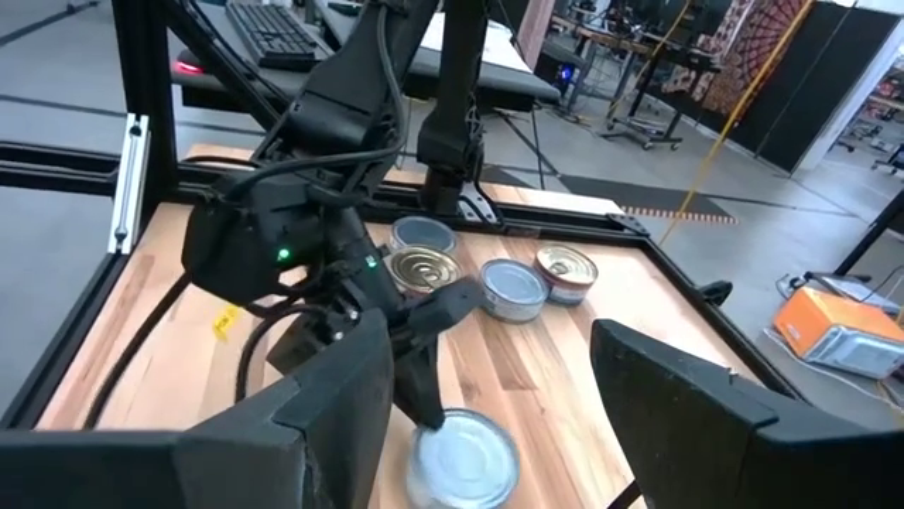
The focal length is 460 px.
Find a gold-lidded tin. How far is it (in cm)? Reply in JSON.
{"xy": [569, 270], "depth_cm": 59.4}
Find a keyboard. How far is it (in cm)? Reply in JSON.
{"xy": [280, 44], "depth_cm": 90.1}
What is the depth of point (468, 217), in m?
0.68
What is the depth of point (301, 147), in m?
0.32
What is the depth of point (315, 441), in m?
0.06
